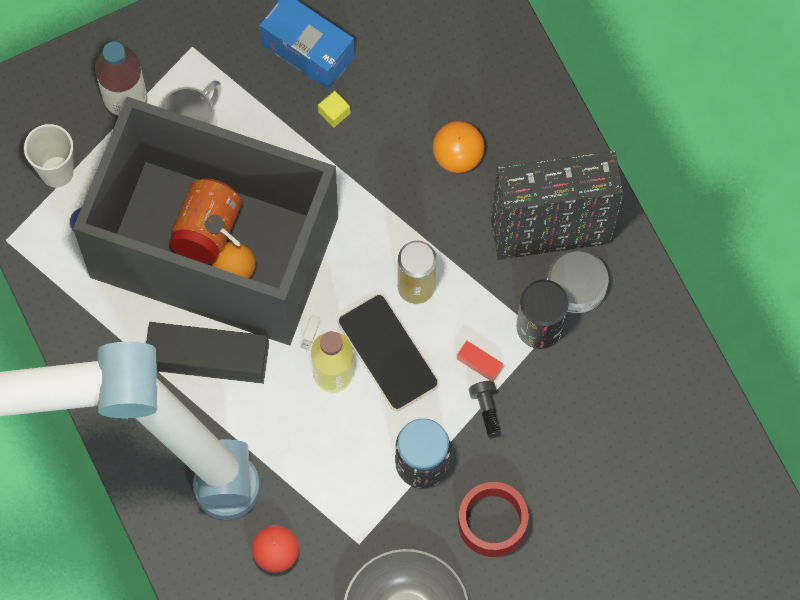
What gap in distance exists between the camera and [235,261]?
3.744 meters

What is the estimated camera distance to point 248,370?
371.2 cm

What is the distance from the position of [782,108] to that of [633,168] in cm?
29.1

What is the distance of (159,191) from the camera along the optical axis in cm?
383.7

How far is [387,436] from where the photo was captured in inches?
147.17

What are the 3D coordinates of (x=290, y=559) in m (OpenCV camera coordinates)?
(-0.148, 0.350, 3.643)

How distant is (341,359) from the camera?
3.639 metres

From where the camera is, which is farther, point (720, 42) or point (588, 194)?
point (720, 42)

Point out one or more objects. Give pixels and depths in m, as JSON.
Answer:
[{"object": "can", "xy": [416, 272], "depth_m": 3.667}, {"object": "block", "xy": [334, 109], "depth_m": 3.844}]

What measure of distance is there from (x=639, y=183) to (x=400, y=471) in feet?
4.070

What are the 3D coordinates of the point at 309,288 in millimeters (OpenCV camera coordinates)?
(-127, -16, 3773)

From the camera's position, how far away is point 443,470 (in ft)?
12.028

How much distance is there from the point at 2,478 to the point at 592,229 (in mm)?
1336

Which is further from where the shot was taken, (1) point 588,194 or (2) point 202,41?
(2) point 202,41

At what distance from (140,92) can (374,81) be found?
340mm

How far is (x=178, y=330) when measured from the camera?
12.232ft

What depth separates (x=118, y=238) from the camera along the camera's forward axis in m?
3.588

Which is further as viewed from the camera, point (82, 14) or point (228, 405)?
point (82, 14)
